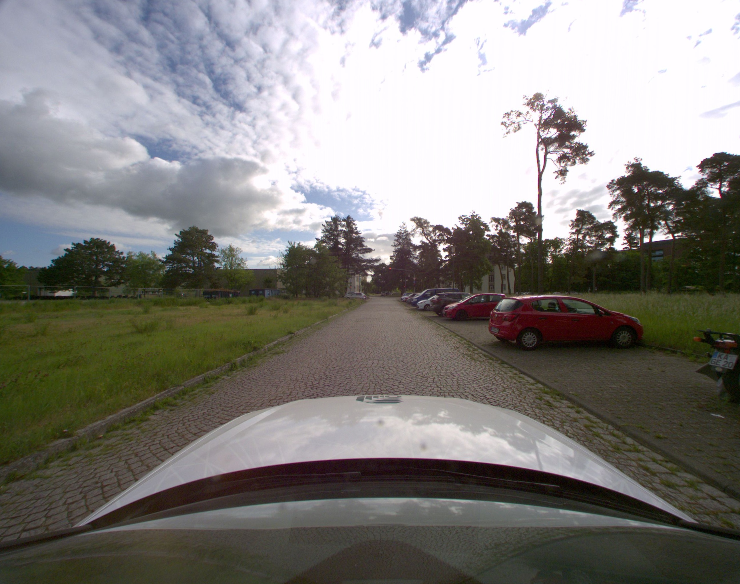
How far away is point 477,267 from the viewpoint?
62.2m

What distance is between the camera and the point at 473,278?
6281 cm

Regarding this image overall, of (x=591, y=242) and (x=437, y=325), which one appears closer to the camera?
(x=437, y=325)

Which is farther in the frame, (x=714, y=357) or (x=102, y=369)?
(x=102, y=369)

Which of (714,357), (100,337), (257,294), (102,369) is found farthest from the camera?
(257,294)

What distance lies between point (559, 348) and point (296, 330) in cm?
887

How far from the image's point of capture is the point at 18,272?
3146 inches

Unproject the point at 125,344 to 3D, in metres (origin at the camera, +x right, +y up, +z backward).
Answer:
(-7.16, -1.55, -7.94)

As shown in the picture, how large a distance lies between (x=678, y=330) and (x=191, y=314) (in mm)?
25079

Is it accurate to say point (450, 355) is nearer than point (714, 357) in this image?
No

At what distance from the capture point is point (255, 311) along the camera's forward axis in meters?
18.5

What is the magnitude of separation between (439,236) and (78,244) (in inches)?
3681

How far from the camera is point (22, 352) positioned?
22.5 ft

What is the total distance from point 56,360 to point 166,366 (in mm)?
3017

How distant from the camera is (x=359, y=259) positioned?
243ft

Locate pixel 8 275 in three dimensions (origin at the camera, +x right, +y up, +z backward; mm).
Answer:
(-101552, 4166, -76703)

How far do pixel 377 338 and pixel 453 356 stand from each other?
3.09m

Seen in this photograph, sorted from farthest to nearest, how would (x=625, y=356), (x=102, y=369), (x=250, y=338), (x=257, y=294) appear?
(x=257, y=294) > (x=250, y=338) > (x=625, y=356) > (x=102, y=369)

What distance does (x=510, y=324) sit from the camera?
7.61 metres

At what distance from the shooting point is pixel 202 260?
70.4 m

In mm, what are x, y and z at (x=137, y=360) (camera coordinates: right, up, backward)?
(-4789, -1388, -5574)

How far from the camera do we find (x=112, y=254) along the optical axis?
77991mm

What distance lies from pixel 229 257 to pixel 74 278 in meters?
36.6
